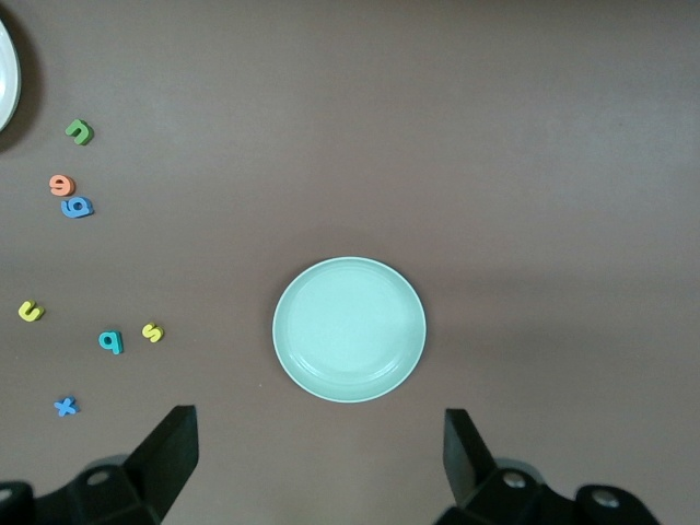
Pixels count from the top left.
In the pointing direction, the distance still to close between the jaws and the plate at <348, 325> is 39.7 cm.
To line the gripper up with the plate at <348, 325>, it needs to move 0.9 cm right.
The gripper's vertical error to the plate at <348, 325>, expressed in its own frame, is 6.8 cm down.
